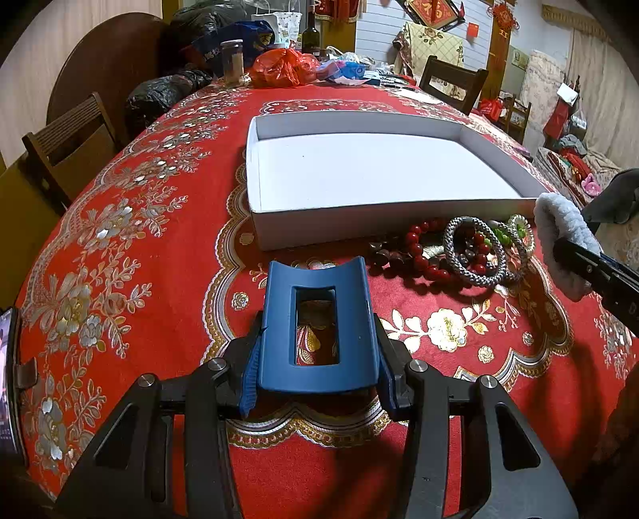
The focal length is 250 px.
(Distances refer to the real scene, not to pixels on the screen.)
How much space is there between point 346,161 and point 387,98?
44.6cm

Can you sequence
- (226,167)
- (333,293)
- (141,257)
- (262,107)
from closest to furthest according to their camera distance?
(333,293) < (141,257) < (226,167) < (262,107)

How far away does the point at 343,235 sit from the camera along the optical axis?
165 millimetres

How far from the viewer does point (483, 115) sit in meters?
1.97

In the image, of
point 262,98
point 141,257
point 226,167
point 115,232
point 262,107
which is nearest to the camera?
point 141,257

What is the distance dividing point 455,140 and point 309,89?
0.42 meters

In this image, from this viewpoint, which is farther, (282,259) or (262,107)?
(262,107)

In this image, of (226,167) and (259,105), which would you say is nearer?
(226,167)

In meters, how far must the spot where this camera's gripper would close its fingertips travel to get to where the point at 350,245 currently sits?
0.07

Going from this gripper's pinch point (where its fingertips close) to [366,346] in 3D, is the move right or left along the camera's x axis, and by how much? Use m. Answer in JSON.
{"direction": "right", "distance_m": 0.020}

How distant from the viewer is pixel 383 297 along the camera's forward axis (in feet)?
0.47

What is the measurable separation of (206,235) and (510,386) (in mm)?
238

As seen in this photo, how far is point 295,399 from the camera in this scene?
0.347 ft

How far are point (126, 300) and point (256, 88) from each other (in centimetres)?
69.3

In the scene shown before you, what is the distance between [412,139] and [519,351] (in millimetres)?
309

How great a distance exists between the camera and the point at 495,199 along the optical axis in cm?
16.0

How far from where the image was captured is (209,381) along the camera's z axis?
0.07m

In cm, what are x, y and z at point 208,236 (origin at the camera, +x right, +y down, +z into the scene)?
(-8.3, -2.0, 17.7)

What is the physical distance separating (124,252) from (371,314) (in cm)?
20.2

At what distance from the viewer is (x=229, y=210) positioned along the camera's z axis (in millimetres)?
197

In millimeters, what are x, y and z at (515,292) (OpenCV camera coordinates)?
(155, 23, 145)

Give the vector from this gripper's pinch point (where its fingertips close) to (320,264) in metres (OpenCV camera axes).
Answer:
(0.003, -0.034, 0.030)

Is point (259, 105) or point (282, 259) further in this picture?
point (259, 105)

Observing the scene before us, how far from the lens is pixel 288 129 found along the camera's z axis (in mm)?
289

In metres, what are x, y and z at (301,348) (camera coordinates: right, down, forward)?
(-0.007, 0.045, 0.124)

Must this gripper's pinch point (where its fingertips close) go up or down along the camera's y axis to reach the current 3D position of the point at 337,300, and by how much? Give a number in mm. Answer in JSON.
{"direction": "up", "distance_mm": 18}

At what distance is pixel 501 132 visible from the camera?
1614mm
